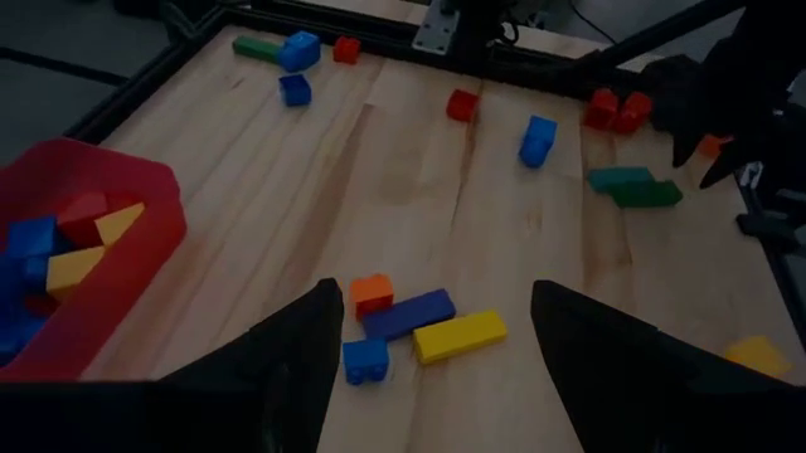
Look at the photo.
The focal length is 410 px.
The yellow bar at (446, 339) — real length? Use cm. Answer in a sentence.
Judging from the image, the yellow bar at (446, 339) is about 7.6 cm long.

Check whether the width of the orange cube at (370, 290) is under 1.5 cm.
no

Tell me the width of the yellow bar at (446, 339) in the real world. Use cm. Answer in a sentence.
Measured across, the yellow bar at (446, 339) comes to 2.7 cm.

